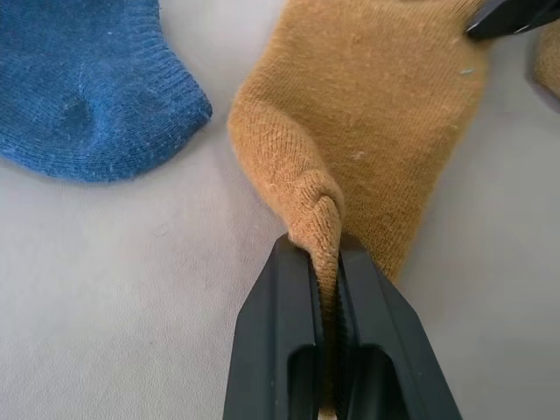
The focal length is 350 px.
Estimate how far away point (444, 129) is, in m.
0.11
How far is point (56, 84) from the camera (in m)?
0.12
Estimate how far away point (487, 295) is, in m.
0.10
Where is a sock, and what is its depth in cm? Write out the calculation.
Location: (354, 107)
Edges: (237, 97), (432, 189)
Size in pixels = √((432 − 237)² + (189 − 97)²) = 216 px
Real size ≈ 6.8 cm
Depth = focal length × real size ÷ size in pixels = 350 × 6.8 ÷ 216 = 11.0 cm
